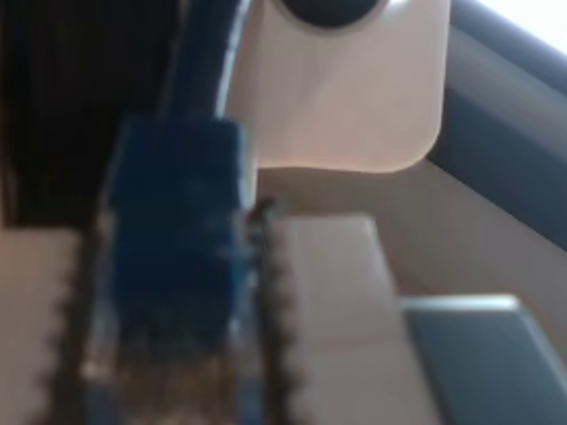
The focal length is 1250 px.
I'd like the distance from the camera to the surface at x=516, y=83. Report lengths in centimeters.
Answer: Approximately 190.5 centimeters
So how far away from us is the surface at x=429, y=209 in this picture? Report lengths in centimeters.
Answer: Approximately 192.8 centimeters
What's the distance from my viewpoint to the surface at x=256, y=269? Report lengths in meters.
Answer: Approximately 0.118 meters
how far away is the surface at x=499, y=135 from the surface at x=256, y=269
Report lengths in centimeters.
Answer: Approximately 181.1 centimeters
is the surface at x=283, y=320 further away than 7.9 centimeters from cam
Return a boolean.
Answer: True
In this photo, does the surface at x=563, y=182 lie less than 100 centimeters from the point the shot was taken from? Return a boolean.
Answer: False
